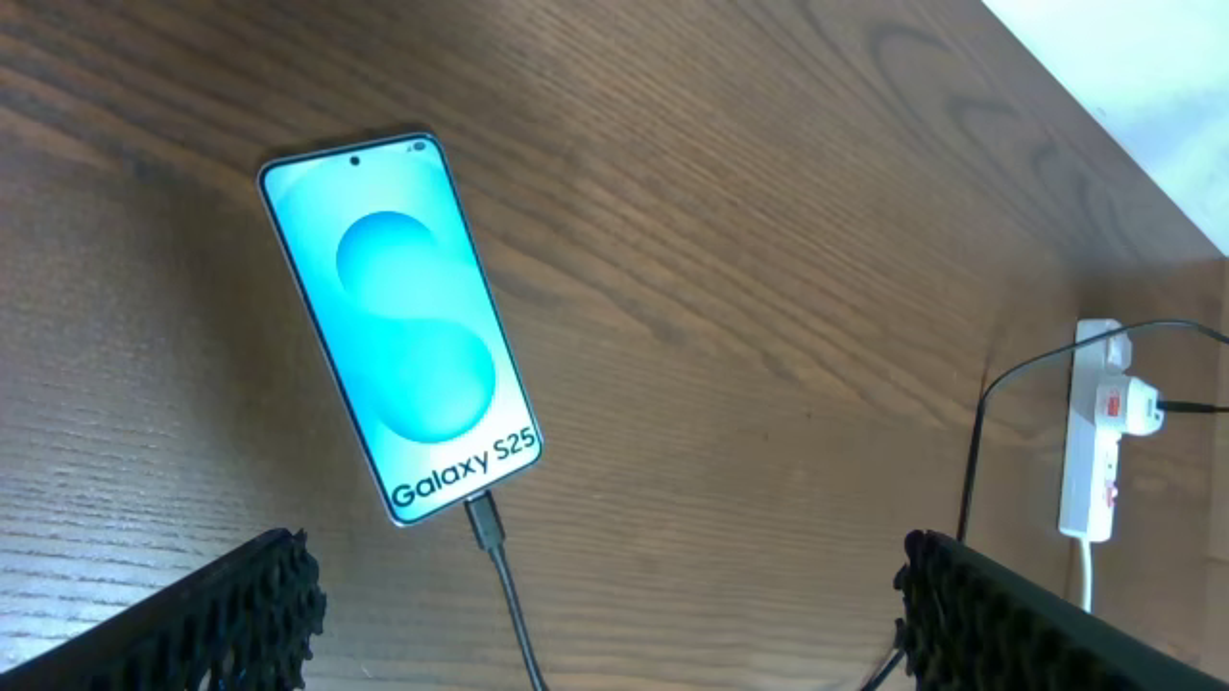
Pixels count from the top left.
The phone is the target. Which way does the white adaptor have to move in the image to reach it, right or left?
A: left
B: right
A: left
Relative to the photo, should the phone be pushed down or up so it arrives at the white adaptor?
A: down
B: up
A: down
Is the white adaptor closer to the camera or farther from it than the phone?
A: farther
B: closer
A: farther
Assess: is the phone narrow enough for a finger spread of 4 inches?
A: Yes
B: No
A: Yes
